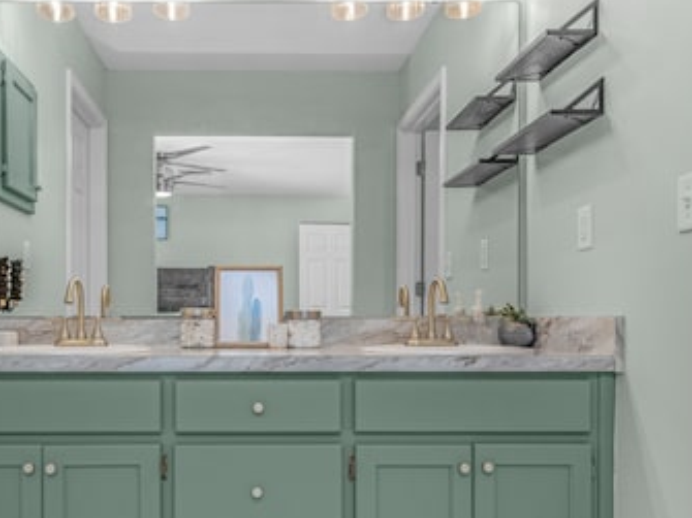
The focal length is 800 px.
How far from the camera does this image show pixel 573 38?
7.57 feet

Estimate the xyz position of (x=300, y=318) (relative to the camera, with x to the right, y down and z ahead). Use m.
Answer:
(-0.15, 0.19, 2.52)

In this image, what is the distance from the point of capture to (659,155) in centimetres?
192

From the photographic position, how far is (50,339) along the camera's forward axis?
8.08 feet

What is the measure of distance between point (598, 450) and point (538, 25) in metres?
1.32

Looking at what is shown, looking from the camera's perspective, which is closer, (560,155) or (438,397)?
(438,397)

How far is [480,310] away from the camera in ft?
8.72

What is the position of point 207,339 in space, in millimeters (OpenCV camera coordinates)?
(-426, 247, 2423)

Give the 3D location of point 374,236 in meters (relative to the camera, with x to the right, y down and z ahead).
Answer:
(0.09, -0.07, 2.63)

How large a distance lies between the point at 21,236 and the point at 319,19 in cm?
118

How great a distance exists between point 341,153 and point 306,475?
1.11 meters

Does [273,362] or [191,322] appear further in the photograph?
[191,322]

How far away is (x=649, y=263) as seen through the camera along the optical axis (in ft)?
6.40

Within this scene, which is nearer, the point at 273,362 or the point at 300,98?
the point at 273,362

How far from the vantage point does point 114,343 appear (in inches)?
97.7

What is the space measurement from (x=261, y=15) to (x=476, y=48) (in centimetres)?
70

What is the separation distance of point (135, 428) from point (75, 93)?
3.89ft

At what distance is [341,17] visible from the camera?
266 centimetres

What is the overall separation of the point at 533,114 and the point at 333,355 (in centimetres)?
111

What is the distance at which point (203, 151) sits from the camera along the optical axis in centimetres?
256

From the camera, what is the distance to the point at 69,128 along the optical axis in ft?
8.29
